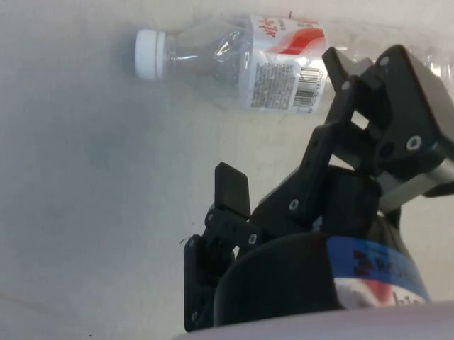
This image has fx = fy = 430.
Q1. Scanning the image like a line of Arabic text, which would you come to first, the bottle at 254,61 or the white cap at 150,42?
A1. the bottle

Q2. Were this image turned on its side counterclockwise, would the bottle at 254,61 be shown below or above the white cap at 150,42?
A2. above

